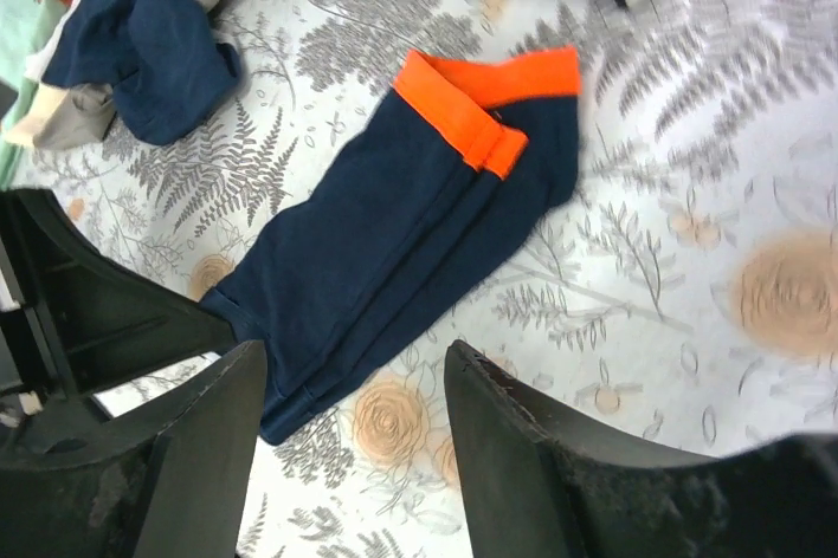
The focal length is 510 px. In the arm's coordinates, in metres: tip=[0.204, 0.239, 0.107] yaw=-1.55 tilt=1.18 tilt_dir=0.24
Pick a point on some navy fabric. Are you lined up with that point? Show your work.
Navy fabric: pixel (135, 46)
Where the gripper would land if it went straight down: (460, 376)
Error right in the picture: about -0.220 m
Error up in the picture: about 0.248 m
Picture right, in the arm's axes = (cos(yaw), sin(yaw)) = (cos(-1.55), sin(-1.55)) = (0.021, -1.000)
Picture up, in the arm's axes = (-sin(yaw), cos(yaw)) = (1.000, 0.021)
Move = error right * picture right + error up * picture up = -0.220 * (0.021, -1.000) + 0.248 * (1.000, 0.021) = (0.243, 0.225) m
Target = tip + move = (0.204, 0.239) + (0.243, 0.225) = (0.447, 0.464) m
Length of the move = sqrt(0.243^2 + 0.225^2) = 0.331 m
Lined up (within 0.02 m)? 0.331 >= 0.02, so no
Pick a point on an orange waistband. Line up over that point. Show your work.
Orange waistband: pixel (449, 88)
Where the gripper would land if it went straight down: (460, 376)
Error right in the picture: about 0.014 m (measured parallel to the ground, though from here the point appears left of the landing spot)
Error up in the picture: about 0.127 m
Picture right, in the arm's axes = (cos(yaw), sin(yaw)) = (cos(-1.55), sin(-1.55)) = (0.021, -1.000)
Picture up, in the arm's axes = (-sin(yaw), cos(yaw)) = (1.000, 0.021)
Move = error right * picture right + error up * picture up = 0.014 * (0.021, -1.000) + 0.127 * (1.000, 0.021) = (0.127, -0.011) m
Target = tip + move = (0.204, 0.239) + (0.127, -0.011) = (0.331, 0.228) m
Length of the move = sqrt(0.127^2 + (-0.011)^2) = 0.127 m
Lined up before moving (within 0.02 m)? 0.127 >= 0.02, so no
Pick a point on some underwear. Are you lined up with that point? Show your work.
Underwear: pixel (439, 188)
Where the gripper would land if it went straight down: (460, 376)
Error right in the picture: about 0.004 m
Error up in the picture: about 0.083 m
Picture right, in the arm's axes = (cos(yaw), sin(yaw)) = (cos(-1.55), sin(-1.55)) = (0.021, -1.000)
Picture up, in the arm's axes = (-sin(yaw), cos(yaw)) = (1.000, 0.021)
Move = error right * picture right + error up * picture up = 0.004 * (0.021, -1.000) + 0.083 * (1.000, 0.021) = (0.083, -0.002) m
Target = tip + move = (0.204, 0.239) + (0.083, -0.002) = (0.287, 0.237) m
Length of the move = sqrt(0.083^2 + (-0.002)^2) = 0.083 m
Lined up (within 0.02 m)? 0.083 >= 0.02, so no
